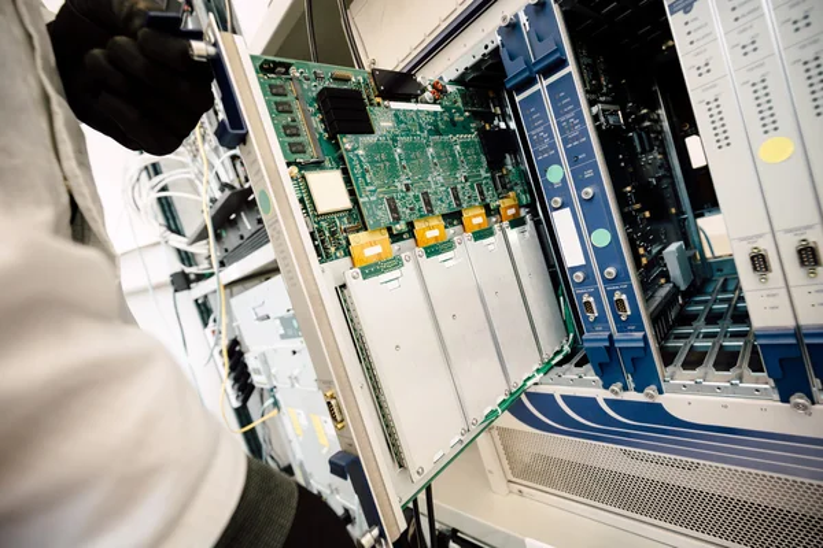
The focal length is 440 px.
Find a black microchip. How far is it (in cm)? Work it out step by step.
Pixel: (344, 111)
Opposite edges: (317, 92), (373, 132)
Apparent size = √((373 − 317)² + (132 − 92)²) = 69 px
True size ≈ 6.1 cm
Depth = focal length × true size / apparent size = 440 × 6.1 / 69 = 38.9 cm
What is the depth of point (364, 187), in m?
0.398
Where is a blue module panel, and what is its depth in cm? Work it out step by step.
Pixel: (601, 230)
Opposite edges: (560, 77), (645, 387)
Apparent size = √((645 − 560)² + (387 − 77)²) = 321 px
True size ≈ 31.1 cm
Depth = focal length × true size / apparent size = 440 × 31.1 / 321 = 42.6 cm
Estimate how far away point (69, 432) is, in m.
0.157
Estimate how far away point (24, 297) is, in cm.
15.5
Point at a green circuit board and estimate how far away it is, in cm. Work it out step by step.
Pixel: (382, 158)
Opposite edges: (269, 114), (527, 202)
Apparent size = √((527 − 269)² + (202 − 114)²) = 273 px
True size ≈ 25.7 cm
Depth = focal length × true size / apparent size = 440 × 25.7 / 273 = 41.4 cm
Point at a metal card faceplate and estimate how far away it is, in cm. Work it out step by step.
Pixel: (409, 363)
Opposite edges: (382, 276), (436, 462)
Apparent size = √((436 − 382)² + (462 − 276)²) = 194 px
True size ≈ 16.5 cm
Depth = focal length × true size / apparent size = 440 × 16.5 / 194 = 37.4 cm
